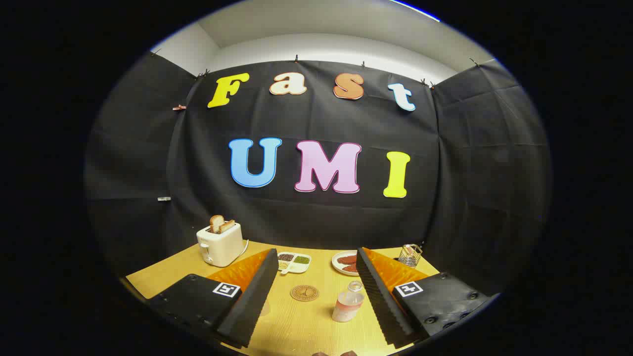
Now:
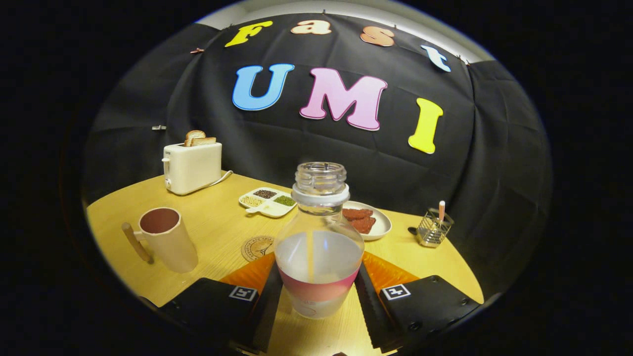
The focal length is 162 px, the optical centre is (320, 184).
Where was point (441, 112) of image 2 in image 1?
[408, 159]
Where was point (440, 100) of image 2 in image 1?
[407, 146]
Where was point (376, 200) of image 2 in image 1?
[366, 243]
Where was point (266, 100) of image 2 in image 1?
[264, 177]
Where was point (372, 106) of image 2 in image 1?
[351, 172]
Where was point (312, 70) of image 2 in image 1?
[298, 144]
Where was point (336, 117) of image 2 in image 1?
[324, 188]
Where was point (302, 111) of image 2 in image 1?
[297, 186]
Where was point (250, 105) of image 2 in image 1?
[251, 182]
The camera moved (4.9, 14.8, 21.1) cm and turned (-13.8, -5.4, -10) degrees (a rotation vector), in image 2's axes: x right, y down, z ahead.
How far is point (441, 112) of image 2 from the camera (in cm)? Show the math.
Match in image 1: (408, 159)
Lens distortion: too large to triangulate
Depth ≈ 59.1 cm
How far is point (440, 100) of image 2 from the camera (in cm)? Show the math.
Match in image 1: (407, 146)
Lens distortion: too large to triangulate
Depth ≈ 56.9 cm
